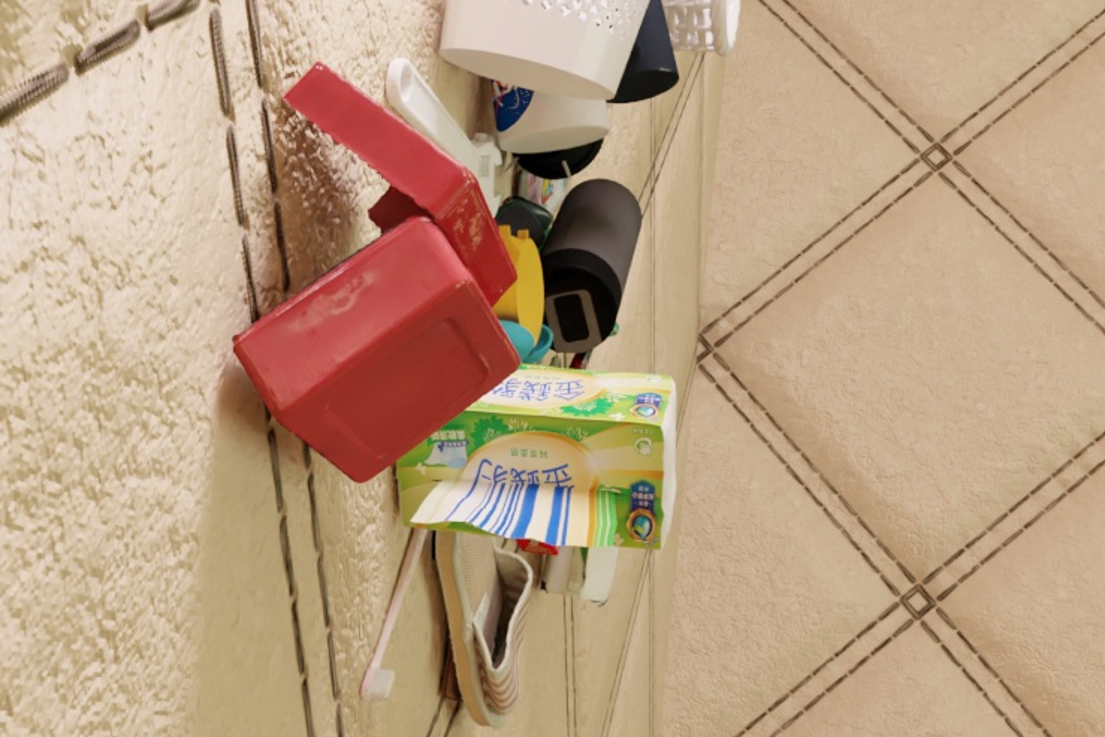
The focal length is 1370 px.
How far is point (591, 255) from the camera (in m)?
1.20
